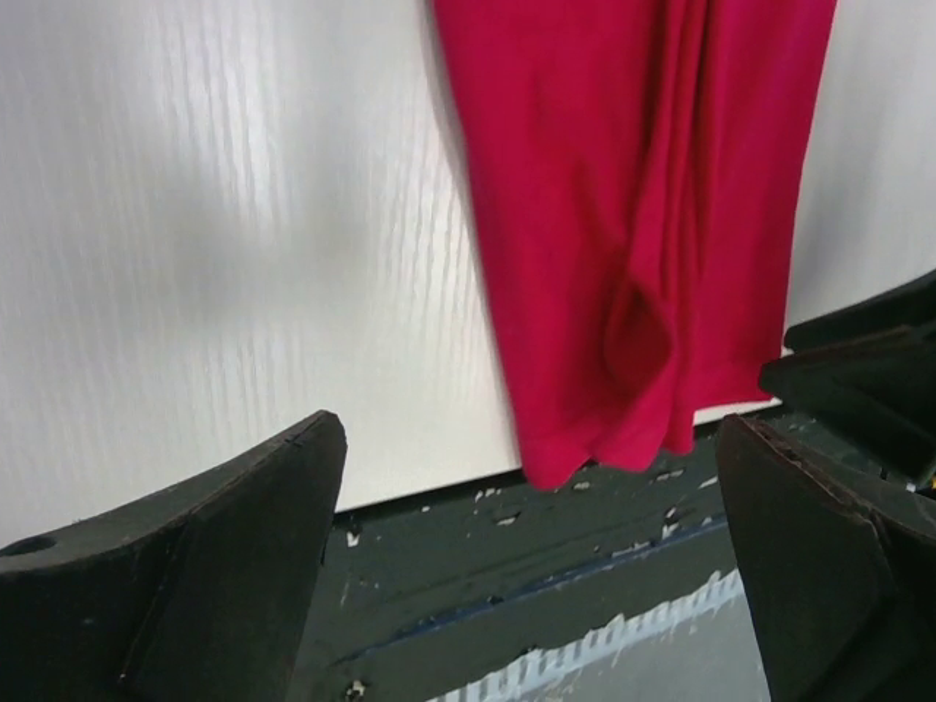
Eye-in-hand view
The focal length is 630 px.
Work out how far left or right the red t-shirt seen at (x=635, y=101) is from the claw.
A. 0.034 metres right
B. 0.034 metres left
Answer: A
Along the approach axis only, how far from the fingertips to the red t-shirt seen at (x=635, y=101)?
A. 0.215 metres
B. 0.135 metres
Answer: B
